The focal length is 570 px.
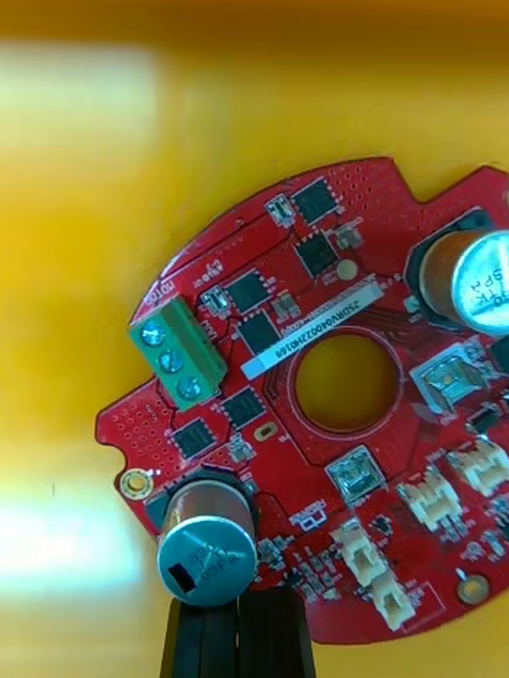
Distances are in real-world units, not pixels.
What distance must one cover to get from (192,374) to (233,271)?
0.020 m

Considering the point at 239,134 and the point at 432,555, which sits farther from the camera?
the point at 432,555

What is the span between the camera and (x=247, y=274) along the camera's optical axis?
0.101 metres

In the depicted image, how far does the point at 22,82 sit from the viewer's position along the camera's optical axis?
90 mm

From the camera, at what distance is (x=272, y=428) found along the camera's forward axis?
4.24 inches

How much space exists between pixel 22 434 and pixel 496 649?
127 millimetres

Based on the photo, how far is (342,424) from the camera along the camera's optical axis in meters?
0.112

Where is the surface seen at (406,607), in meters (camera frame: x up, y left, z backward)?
(-0.055, -0.031, -0.118)

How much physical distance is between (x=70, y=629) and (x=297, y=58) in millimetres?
128

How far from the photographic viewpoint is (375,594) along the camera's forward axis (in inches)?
4.56

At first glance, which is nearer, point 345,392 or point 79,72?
point 79,72

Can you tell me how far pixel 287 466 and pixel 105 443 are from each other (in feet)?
0.115

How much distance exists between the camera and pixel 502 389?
108 mm

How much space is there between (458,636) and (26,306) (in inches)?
5.05

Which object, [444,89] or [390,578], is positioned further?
[390,578]

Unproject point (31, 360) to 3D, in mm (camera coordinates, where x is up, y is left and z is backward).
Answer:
(-4, 42, -106)

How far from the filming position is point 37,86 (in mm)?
90

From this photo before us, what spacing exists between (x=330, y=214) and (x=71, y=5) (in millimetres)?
53

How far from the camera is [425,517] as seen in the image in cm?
11.3

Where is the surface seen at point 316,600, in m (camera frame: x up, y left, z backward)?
(-0.054, -0.013, -0.118)

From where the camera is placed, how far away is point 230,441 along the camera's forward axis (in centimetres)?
10.8
